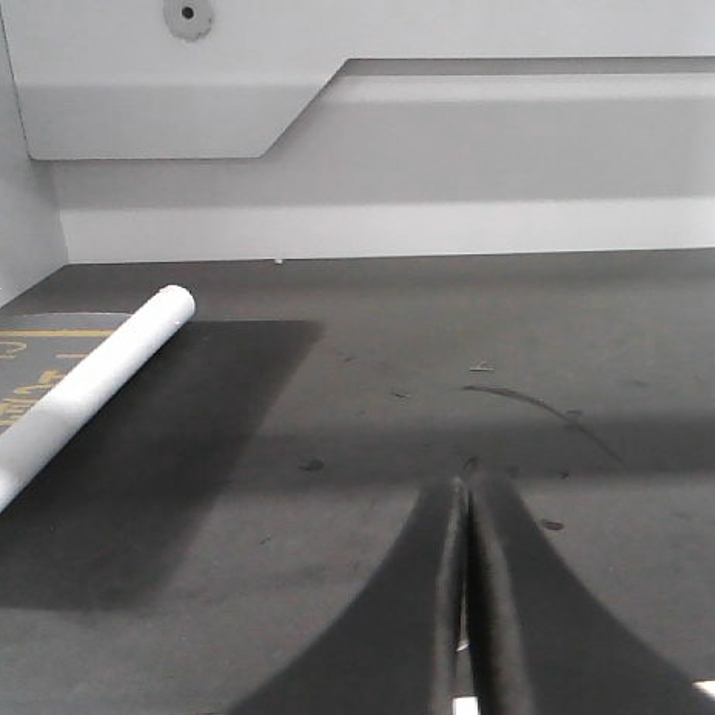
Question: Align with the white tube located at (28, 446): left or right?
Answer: left

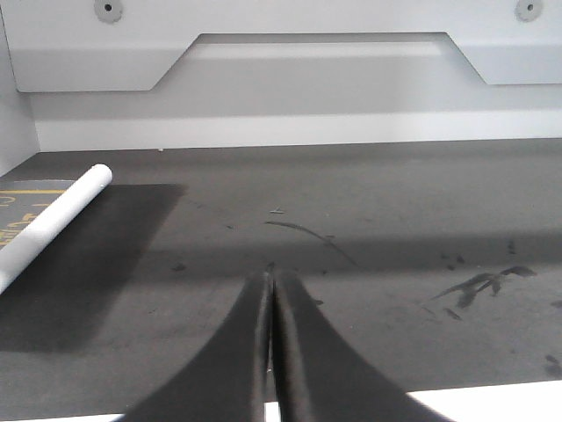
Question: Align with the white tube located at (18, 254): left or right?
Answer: left

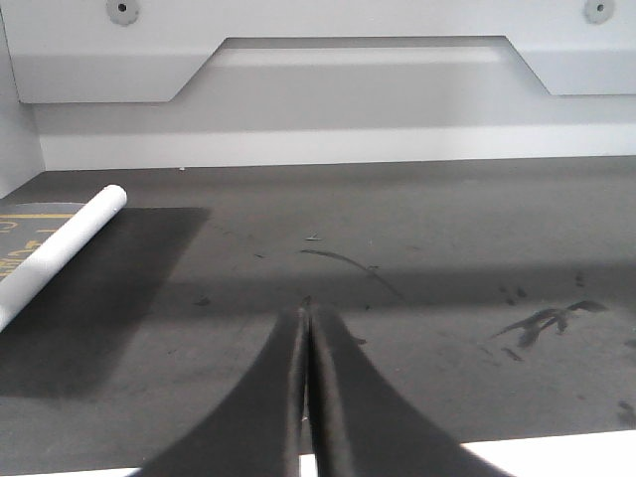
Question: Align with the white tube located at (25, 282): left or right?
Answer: left

